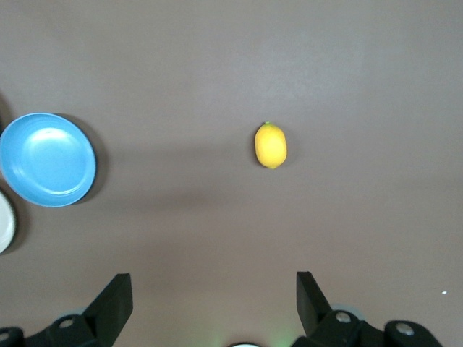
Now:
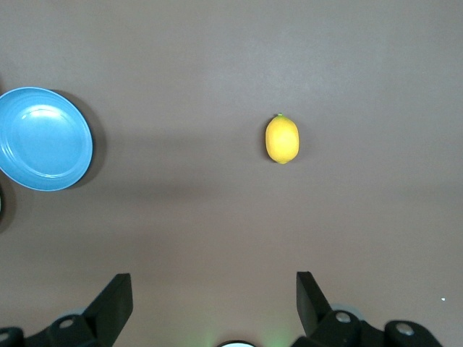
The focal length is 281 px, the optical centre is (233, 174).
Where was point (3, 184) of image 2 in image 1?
[16, 203]
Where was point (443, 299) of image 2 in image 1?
[444, 293]
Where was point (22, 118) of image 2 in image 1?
[31, 141]
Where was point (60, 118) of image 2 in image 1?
[65, 139]
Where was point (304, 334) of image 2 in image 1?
on the gripper
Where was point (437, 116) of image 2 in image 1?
[419, 114]
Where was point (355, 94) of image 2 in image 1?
[338, 98]
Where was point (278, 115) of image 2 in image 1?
[266, 123]
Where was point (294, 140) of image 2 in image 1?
[281, 146]
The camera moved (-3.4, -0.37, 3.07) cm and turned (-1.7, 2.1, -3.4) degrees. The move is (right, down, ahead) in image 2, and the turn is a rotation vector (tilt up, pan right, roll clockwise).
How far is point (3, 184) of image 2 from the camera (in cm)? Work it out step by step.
Match in image 1: (16, 203)
Lens distortion: small
With the camera's turn undone = (16, 203) rotated by (1.7, -2.1, 3.4) degrees = (-2, 182)
Disparity in x = -2 - 3 = -5 px, too small to triangulate
Depth ≈ 56.7 cm
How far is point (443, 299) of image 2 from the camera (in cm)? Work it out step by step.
Match in image 1: (444, 293)
Lens distortion: small
With the camera's turn undone = (444, 293) rotated by (1.7, -2.1, 3.4) degrees = (419, 292)
Disparity in x = 419 - 443 = -24 px
Pixels from centre = 419 - 233 = 186 px
Depth = (focal length · move right - pixels from centre · move ahead) / disparity = (281 · (-3.4) - 186 · 3.07) / (-24) = (-955.4 - 571.02) / (-24) = -1526.42 / (-24) = 63.6 cm
